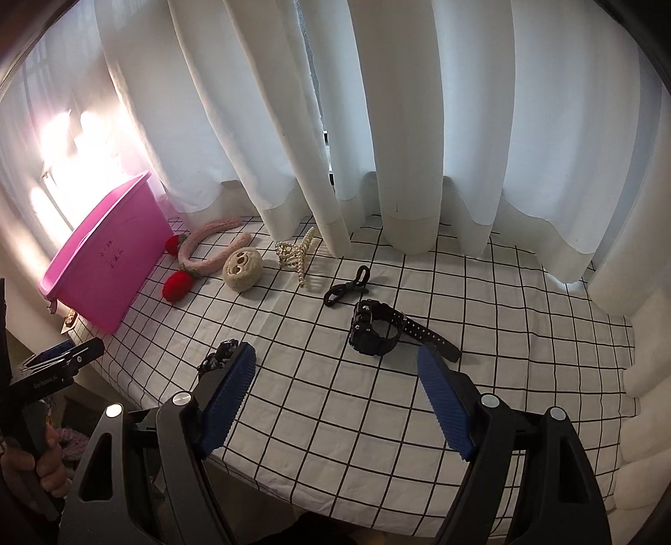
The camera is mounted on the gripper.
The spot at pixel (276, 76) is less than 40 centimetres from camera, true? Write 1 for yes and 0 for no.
1

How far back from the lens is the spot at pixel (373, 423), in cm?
In this image, the depth of the spot at pixel (373, 423) is roughly 24.9 centimetres.

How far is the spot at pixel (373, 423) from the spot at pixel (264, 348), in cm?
The Euclidean distance from the spot at pixel (373, 423) to the spot at pixel (264, 348) measures 16.9 centimetres.

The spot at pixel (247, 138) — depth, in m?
The z-distance from the camera to the spot at pixel (247, 138) is 0.314 metres.

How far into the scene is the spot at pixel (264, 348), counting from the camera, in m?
The range from the camera to the spot at pixel (264, 348) is 0.326 metres.

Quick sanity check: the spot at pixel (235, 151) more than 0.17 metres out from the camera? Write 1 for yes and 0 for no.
1

